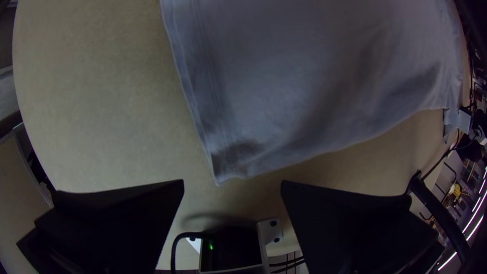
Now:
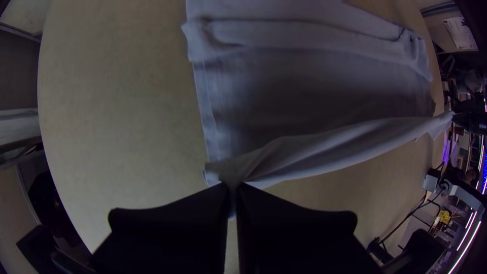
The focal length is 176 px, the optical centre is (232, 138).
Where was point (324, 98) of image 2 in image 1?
out of view
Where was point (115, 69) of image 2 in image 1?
out of view
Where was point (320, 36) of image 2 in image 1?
out of view
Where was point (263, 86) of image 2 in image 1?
out of view
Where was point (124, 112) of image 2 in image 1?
out of view
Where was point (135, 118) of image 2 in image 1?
out of view
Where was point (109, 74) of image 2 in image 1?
out of view
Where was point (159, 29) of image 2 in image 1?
out of view
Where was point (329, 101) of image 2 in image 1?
out of view
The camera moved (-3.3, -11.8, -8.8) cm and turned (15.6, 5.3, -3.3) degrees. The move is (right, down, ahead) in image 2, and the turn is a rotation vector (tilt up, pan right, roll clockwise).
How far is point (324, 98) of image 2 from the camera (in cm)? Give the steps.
Match in image 1: out of view, so can't triangulate
Depth ~ 19.0 cm
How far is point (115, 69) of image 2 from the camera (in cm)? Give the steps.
Match in image 1: out of view, so can't triangulate
Depth ~ 16.5 cm
